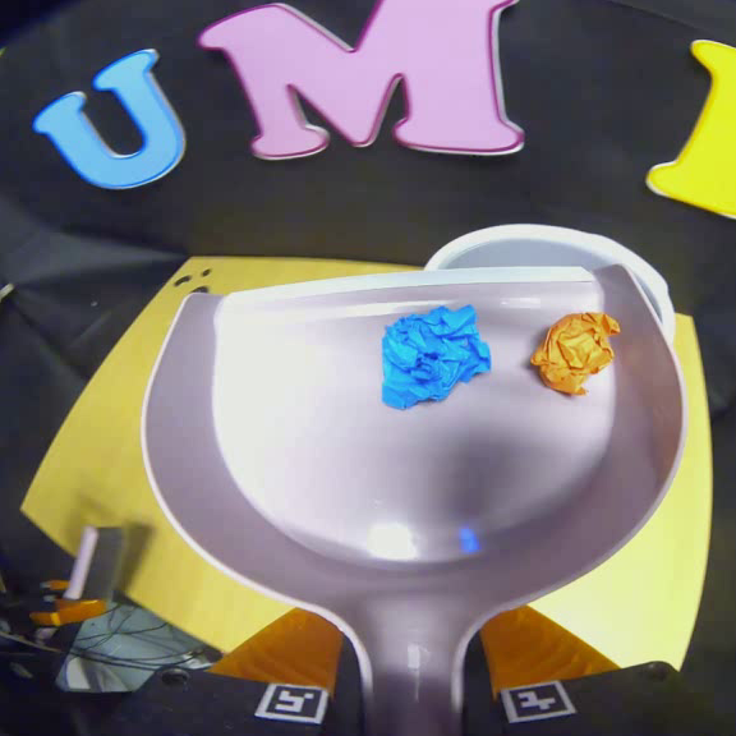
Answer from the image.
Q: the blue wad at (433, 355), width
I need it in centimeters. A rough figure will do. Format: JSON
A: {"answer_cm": 4}
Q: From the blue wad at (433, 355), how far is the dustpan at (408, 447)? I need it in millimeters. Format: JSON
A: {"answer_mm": 44}
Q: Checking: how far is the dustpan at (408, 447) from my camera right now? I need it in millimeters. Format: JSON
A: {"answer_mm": 162}
